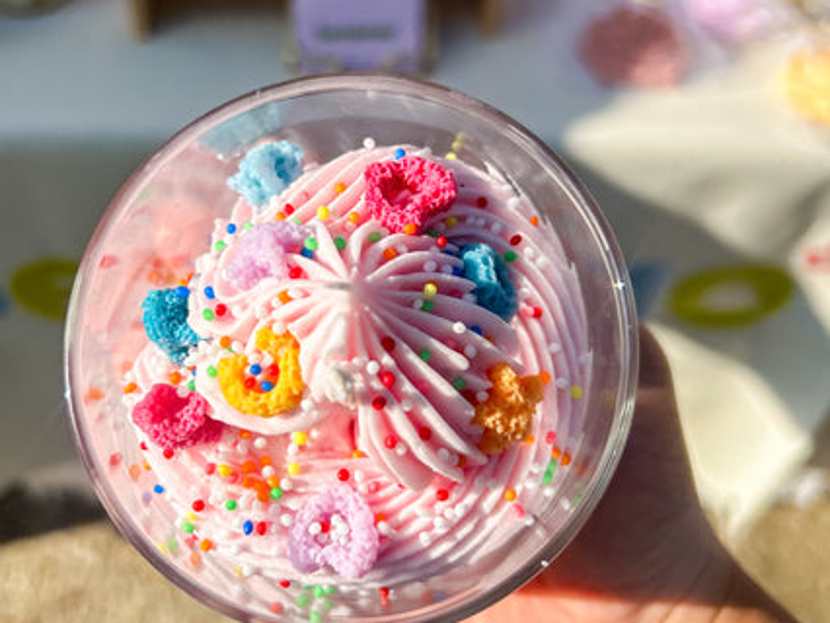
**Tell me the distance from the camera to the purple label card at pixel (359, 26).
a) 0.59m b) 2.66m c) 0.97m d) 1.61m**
c

